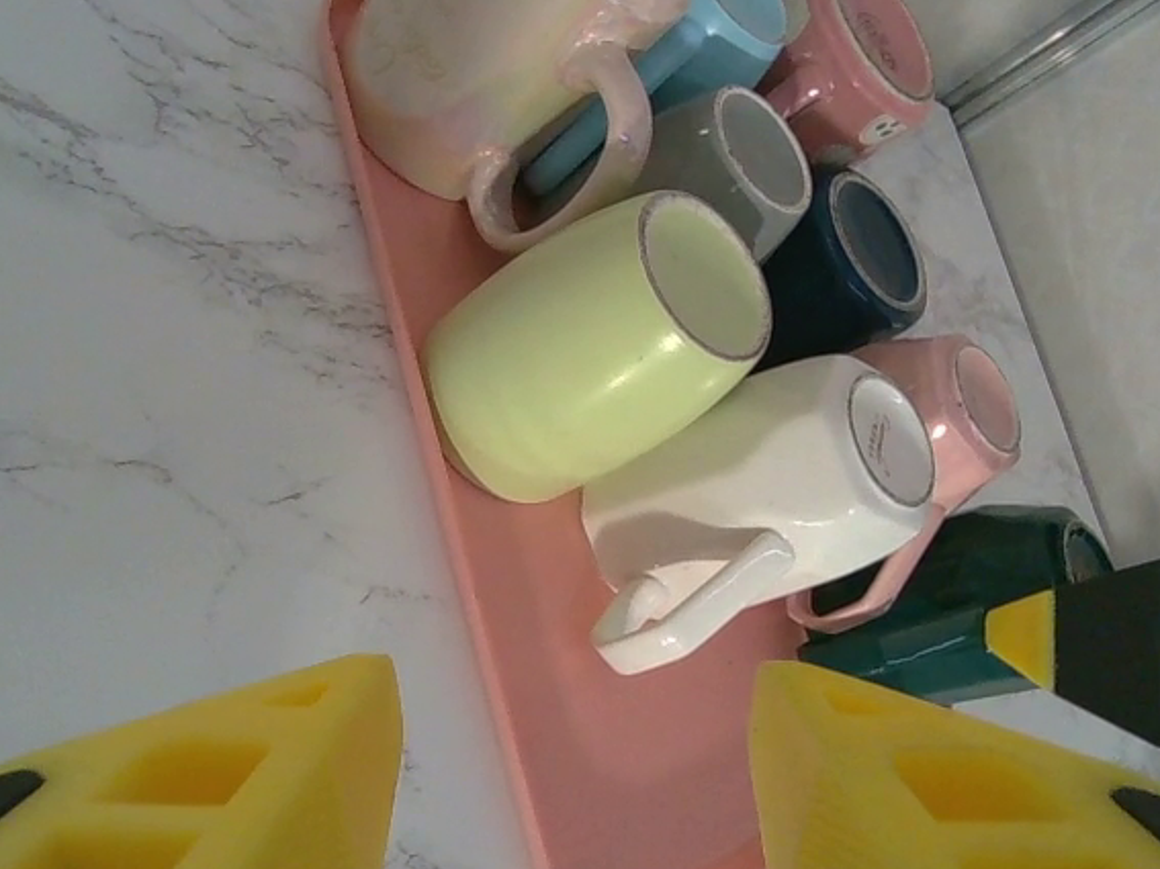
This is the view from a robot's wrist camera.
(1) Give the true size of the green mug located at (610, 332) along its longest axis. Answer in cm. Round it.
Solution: 12 cm
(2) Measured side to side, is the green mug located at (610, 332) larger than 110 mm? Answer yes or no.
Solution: no
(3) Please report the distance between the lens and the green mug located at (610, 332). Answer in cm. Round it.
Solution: 23 cm
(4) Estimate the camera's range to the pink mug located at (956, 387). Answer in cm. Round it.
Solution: 30 cm
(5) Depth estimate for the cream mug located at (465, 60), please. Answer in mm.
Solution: 266 mm
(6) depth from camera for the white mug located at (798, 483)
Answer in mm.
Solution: 239 mm
